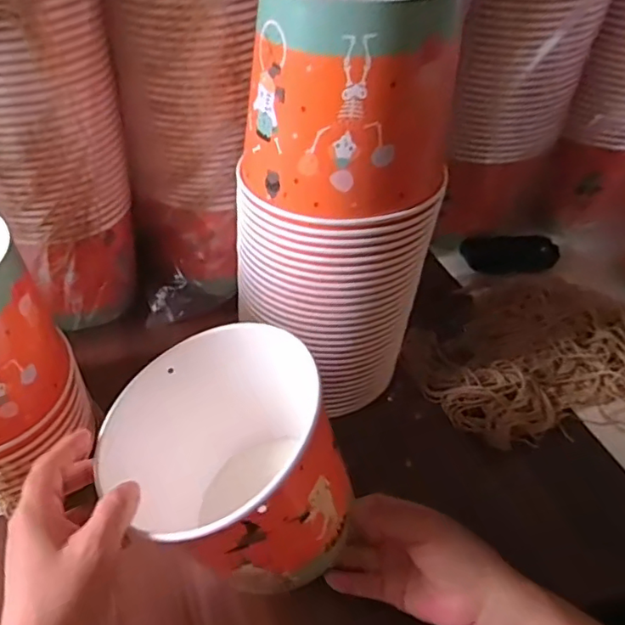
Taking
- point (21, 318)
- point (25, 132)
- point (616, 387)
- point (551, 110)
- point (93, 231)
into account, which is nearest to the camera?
point (21, 318)

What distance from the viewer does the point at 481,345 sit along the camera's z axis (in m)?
0.64

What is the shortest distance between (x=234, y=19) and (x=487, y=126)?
0.32 metres

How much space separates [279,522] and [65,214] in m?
0.36

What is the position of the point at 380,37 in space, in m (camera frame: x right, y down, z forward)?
(0.034, -0.158, 0.347)

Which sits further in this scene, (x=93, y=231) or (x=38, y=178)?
(x=93, y=231)

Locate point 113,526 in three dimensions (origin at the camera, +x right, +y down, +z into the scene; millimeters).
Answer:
(-114, 122, 292)

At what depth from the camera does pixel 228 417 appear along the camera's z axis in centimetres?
44.4

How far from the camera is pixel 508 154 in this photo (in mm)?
688

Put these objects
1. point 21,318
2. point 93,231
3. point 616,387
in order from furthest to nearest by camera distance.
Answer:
point 616,387 → point 93,231 → point 21,318

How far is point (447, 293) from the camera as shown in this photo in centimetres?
72.6

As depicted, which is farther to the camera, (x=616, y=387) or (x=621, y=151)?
(x=621, y=151)

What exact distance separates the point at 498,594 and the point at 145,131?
48.7cm

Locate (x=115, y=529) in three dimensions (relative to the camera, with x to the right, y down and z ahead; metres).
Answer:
(-0.113, 0.124, 0.292)

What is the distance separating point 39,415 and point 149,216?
0.909 ft

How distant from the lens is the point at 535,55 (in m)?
0.61

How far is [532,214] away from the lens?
82.3cm

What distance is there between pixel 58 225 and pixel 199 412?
0.24 metres

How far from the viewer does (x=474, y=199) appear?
77.5cm

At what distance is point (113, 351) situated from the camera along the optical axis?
2.010 feet

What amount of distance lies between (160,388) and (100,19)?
32.2cm

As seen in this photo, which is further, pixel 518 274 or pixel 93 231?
pixel 518 274

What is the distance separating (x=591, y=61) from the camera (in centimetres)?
71.5
